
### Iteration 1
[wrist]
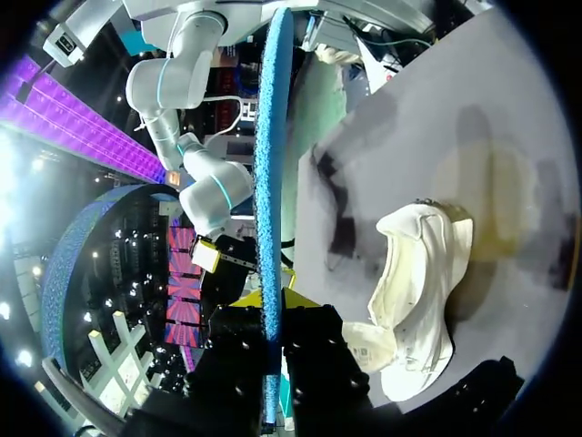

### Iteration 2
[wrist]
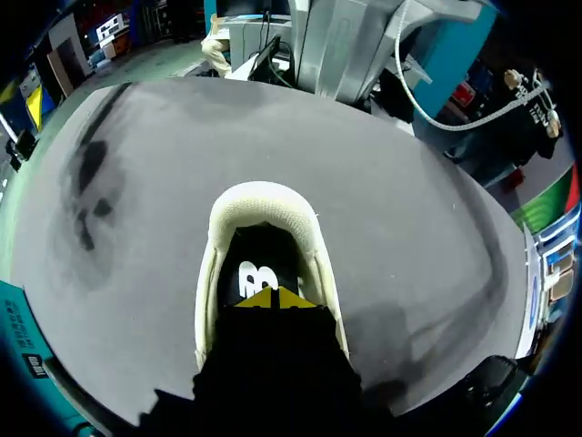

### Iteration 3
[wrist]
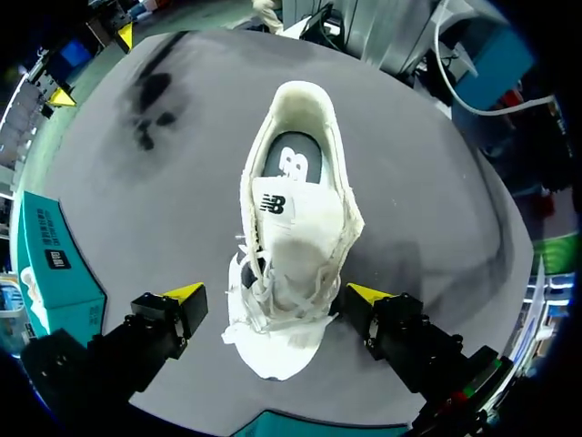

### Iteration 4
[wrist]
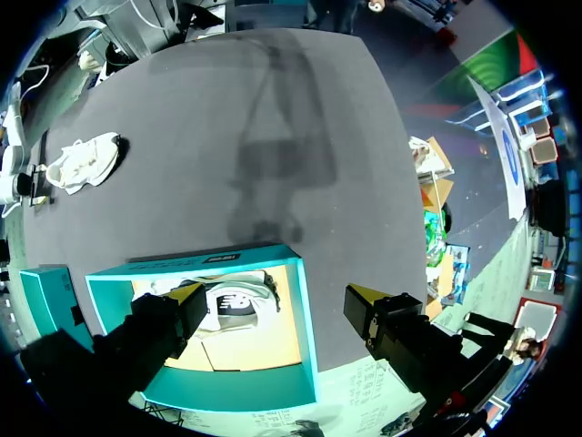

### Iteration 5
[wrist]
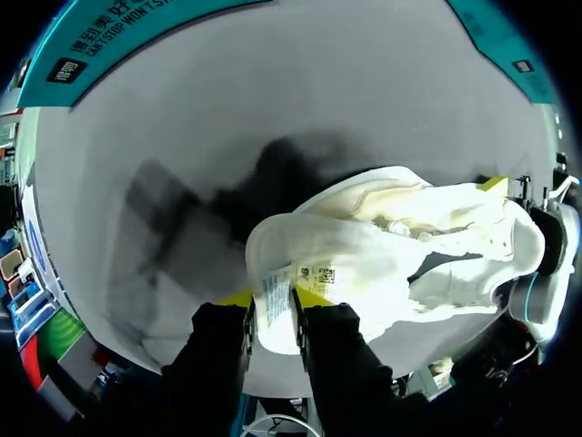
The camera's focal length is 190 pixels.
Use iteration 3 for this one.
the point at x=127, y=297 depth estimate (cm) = 20.8
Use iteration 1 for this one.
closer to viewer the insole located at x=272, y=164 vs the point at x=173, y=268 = insole located at x=272, y=164
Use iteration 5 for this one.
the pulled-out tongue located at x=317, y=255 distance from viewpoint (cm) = 13.6
